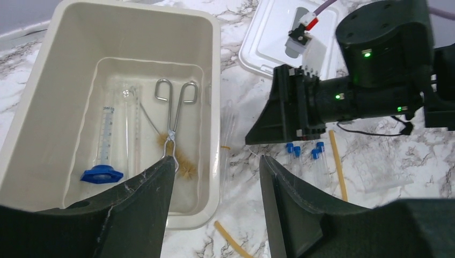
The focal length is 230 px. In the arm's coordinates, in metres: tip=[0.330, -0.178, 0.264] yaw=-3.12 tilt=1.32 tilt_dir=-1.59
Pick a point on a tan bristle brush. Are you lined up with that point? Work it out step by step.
Tan bristle brush: pixel (186, 169)
Spot straight below the gripper: (206, 193)
Offset right in the image ≈ -0.024 m
Offset up in the image ≈ 0.061 m
Image right, in the arm's axes = (cos(yaw), sin(yaw)) = (cos(-3.12), sin(-3.12)) = (-1.000, -0.022)
Image up, in the arm's axes = (-sin(yaw), cos(yaw)) = (0.022, -1.000)
Move = offset right × image right + offset up × image up = -0.024 × (-1.000, -0.022) + 0.061 × (0.022, -1.000) = (0.025, -0.060) m
Goal = tip + move = (0.330, -0.178) + (0.025, -0.060) = (0.355, -0.238) m
Length of the move = √(0.025² + (-0.060)²) = 0.065 m
Lined up (within 0.02 m)? 0.065 ≥ 0.02, so no
